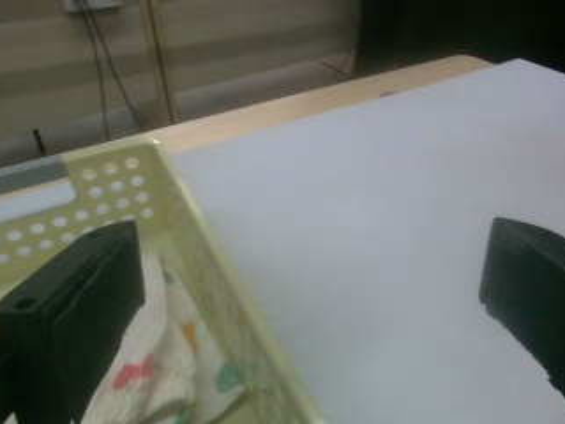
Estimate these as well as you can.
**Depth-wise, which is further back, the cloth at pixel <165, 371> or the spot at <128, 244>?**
cloth at pixel <165, 371>

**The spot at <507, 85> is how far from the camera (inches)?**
21.7

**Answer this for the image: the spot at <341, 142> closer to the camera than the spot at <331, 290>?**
No.

